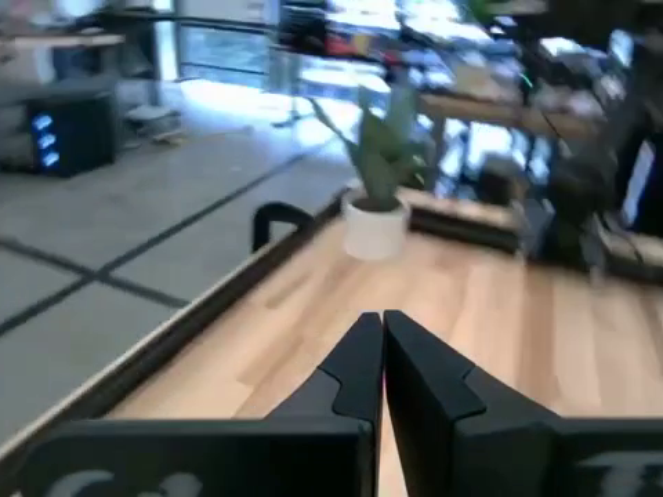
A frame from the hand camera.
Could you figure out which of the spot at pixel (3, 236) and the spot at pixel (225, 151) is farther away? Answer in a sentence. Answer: I'd go with the spot at pixel (225, 151).
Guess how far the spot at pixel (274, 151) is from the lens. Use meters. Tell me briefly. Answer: About 3.95 metres from the camera.
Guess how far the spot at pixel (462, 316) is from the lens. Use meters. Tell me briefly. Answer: Looks like 0.57 metres.
